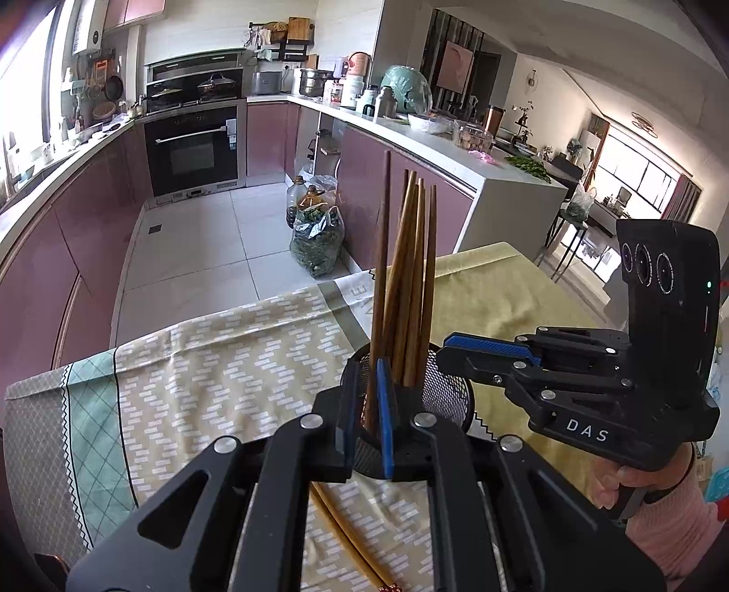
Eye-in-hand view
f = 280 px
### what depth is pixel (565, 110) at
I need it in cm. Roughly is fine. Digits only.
373

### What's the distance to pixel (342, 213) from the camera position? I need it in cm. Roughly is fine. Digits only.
143

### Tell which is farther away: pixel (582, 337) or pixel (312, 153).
pixel (312, 153)

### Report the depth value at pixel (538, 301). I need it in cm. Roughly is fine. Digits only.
42

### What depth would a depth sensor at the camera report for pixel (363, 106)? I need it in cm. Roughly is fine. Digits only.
116

